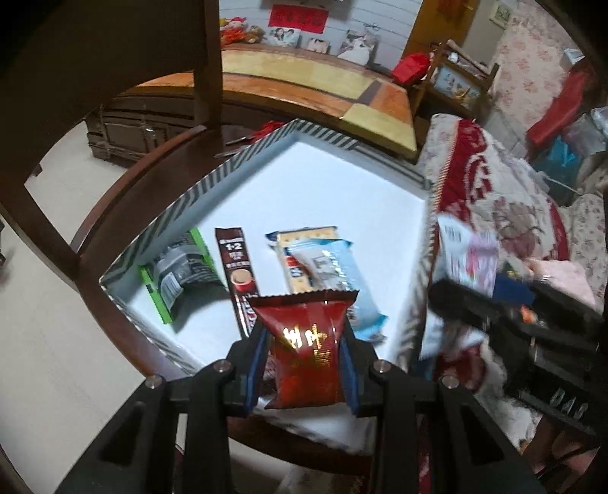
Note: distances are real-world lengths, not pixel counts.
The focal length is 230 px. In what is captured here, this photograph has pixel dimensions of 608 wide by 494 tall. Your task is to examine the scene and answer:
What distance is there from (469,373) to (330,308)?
0.206 m

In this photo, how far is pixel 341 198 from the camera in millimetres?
266

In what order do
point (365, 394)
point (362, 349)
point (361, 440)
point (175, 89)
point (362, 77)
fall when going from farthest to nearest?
point (362, 77) > point (175, 89) > point (361, 440) > point (362, 349) > point (365, 394)

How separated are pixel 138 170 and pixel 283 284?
0.257 meters

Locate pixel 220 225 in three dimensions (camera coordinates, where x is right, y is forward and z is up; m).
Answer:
(-0.077, 0.213, 0.034)

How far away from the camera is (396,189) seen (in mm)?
299

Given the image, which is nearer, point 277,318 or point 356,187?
point 277,318

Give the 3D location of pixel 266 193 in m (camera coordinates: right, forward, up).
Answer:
(-0.038, 0.248, 0.075)

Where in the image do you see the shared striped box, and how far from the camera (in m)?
(182, 205), 0.189 m

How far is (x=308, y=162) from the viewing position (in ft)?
0.966

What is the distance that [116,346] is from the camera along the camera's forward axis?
0.464ft

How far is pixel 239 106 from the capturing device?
0.430m

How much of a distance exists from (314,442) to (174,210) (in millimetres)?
219

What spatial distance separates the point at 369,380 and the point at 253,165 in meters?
0.250

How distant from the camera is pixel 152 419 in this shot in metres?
0.047

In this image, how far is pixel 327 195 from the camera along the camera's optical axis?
0.866 feet

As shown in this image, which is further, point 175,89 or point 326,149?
point 175,89

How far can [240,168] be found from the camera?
23.7 cm
